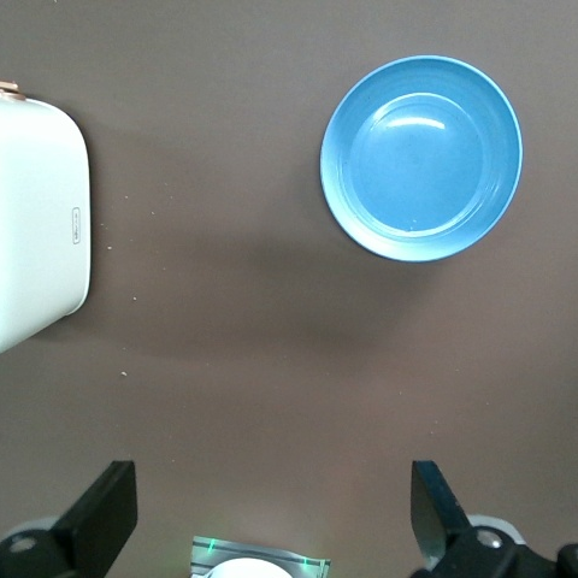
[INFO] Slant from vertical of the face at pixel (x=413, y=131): 89 degrees
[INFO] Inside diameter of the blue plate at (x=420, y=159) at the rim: 18.3 cm
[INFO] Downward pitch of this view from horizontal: 72 degrees
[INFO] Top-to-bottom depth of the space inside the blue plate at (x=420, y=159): 2.2 cm
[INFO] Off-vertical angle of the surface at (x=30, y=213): 1 degree
